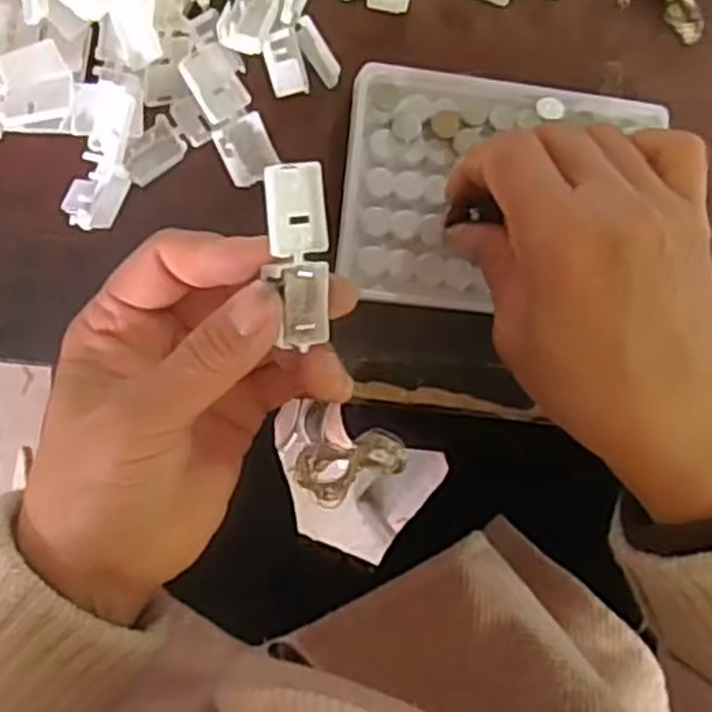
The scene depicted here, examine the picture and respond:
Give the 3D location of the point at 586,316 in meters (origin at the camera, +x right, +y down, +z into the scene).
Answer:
(0.070, -0.013, 0.260)

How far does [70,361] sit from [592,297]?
0.550 ft

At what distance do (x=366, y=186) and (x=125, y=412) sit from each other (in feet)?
0.46

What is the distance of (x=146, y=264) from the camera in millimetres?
262

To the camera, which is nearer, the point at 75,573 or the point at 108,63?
the point at 75,573

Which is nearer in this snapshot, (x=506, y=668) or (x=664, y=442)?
(x=664, y=442)

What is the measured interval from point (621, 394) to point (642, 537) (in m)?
0.05

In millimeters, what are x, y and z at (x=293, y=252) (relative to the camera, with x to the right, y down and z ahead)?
(-19, -32, 246)

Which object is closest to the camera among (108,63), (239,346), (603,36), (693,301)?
(239,346)

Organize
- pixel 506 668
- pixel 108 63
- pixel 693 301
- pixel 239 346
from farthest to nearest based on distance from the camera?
pixel 506 668 > pixel 108 63 > pixel 693 301 > pixel 239 346

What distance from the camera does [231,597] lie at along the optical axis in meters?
0.58

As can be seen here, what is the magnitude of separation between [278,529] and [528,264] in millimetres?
376

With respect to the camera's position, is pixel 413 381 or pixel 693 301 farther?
pixel 413 381

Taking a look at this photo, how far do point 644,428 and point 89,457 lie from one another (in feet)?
0.56

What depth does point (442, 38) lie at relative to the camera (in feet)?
1.15

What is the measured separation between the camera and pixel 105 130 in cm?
30.0

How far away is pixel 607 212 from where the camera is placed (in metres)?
0.26

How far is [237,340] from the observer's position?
244 millimetres

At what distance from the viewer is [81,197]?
31.0 cm

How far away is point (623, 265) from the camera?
256 millimetres

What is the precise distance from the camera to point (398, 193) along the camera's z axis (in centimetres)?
33.1

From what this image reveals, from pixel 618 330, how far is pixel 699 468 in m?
0.05

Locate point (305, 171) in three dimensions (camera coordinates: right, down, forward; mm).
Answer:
(-16, -56, 248)
